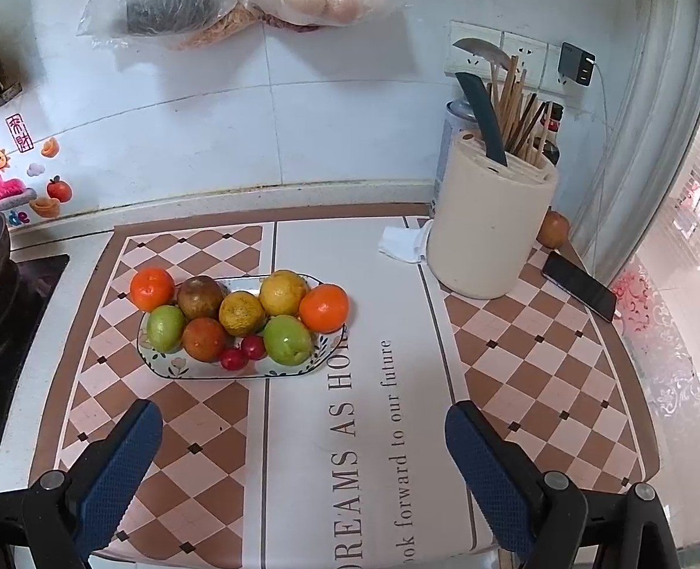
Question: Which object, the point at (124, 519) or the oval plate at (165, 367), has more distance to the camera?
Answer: the oval plate at (165, 367)

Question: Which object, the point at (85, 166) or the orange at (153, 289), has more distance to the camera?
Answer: the point at (85, 166)

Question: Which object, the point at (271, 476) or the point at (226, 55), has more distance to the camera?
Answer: the point at (226, 55)

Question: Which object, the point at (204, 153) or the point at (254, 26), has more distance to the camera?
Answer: the point at (204, 153)

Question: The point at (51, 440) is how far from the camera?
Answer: 13.1 in

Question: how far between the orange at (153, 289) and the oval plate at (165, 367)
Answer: 4.1 in

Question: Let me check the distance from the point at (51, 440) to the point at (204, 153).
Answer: 20.1 in

